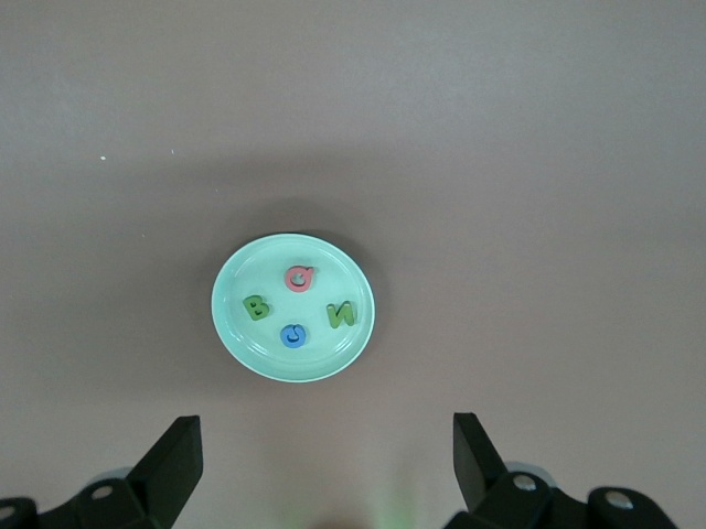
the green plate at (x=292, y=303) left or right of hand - left
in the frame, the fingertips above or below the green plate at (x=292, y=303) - below
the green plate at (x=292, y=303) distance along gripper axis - 37 cm
